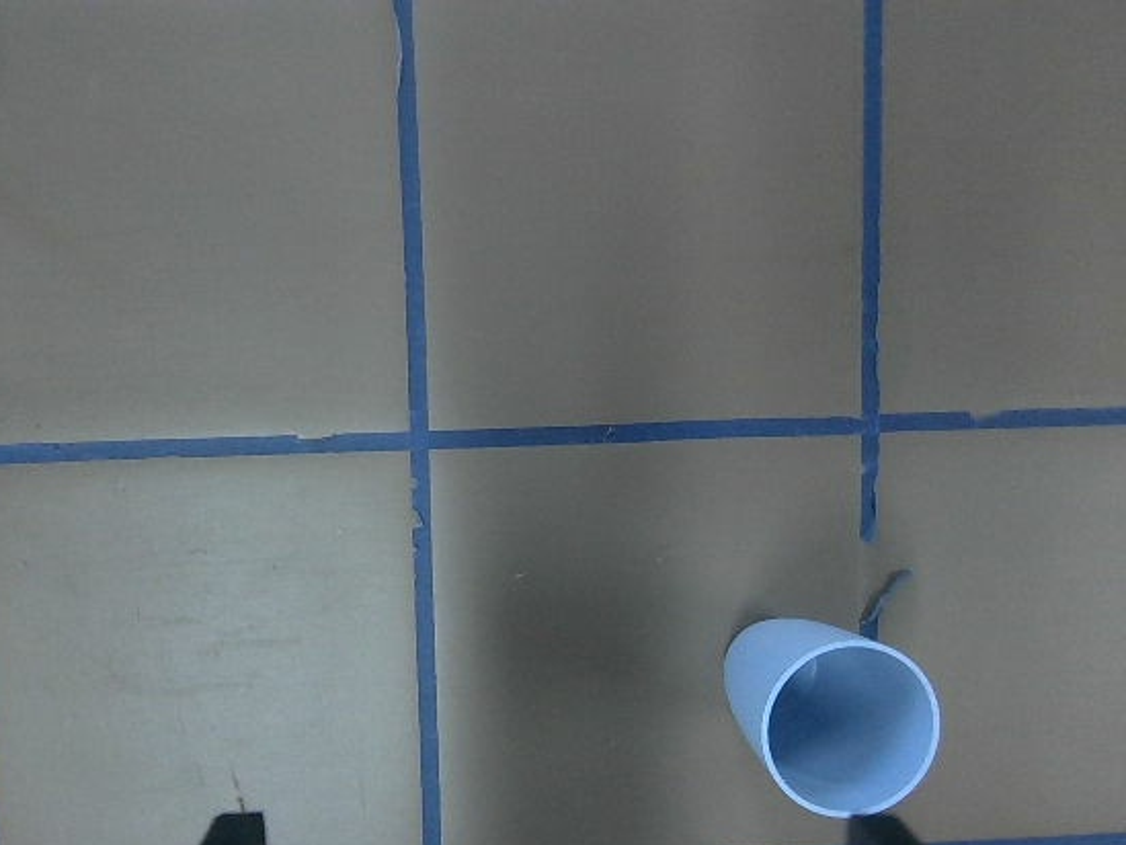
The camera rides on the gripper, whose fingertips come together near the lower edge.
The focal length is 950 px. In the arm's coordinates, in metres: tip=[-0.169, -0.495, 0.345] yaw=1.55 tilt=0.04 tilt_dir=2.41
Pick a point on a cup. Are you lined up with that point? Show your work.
Cup: at (831, 706)
Where the gripper would land: (483, 551)
Offset right in the picture ≈ 0.182 m
Offset up in the picture ≈ -0.081 m
Picture right, in the arm's axes = (cos(yaw), sin(yaw)) = (cos(1.55), sin(1.55)) = (0.021, 1.000)
Picture up, in the arm's axes = (-sin(yaw), cos(yaw)) = (-1.000, 0.021)
Move = offset right × picture right + offset up × picture up = 0.182 × (0.021, 1.000) + (-0.081) × (-1.000, 0.021) = (0.085, 0.180) m
New position = tip + move = (-0.169, -0.495) + (0.085, 0.180) = (-0.084, -0.315) m
Distance to move = √(0.085² + 0.180²) = 0.199 m
Lined up (within 0.02 m)? 0.199 ≥ 0.02, so no
